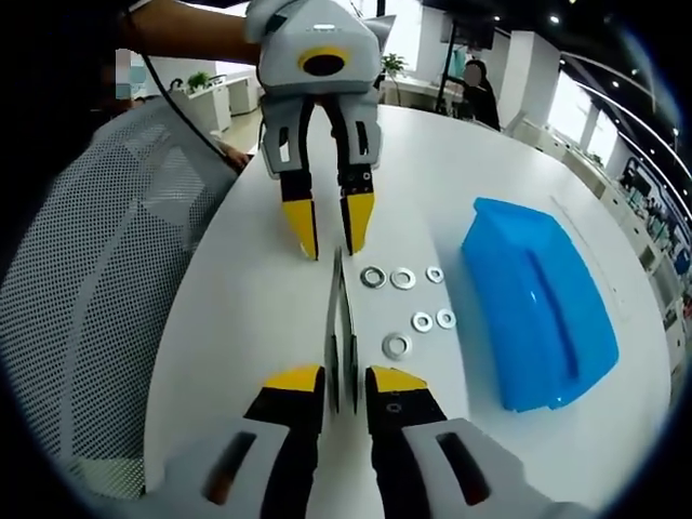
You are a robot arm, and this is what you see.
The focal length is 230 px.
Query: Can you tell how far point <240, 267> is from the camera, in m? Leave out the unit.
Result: 0.170
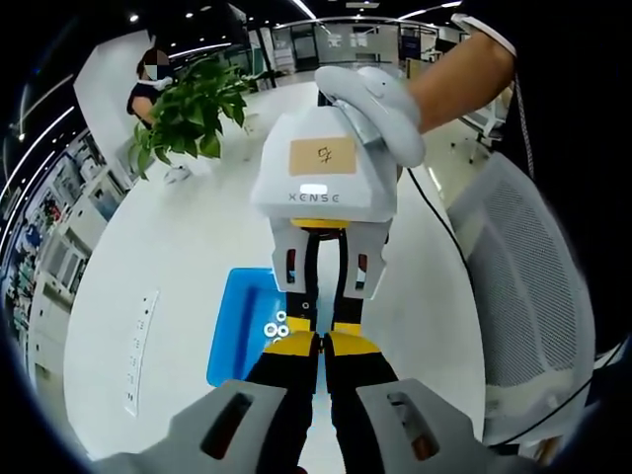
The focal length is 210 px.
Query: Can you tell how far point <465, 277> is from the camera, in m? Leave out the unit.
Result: 0.270
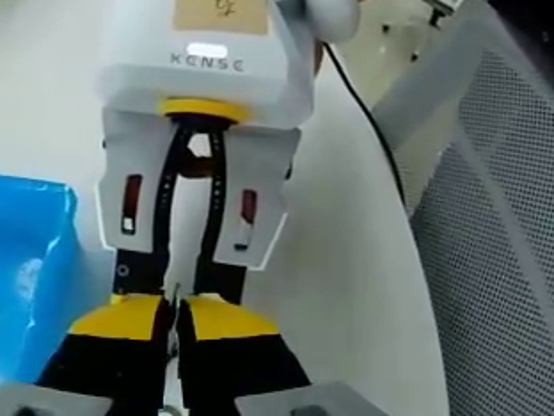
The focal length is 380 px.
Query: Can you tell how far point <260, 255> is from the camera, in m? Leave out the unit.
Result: 0.168
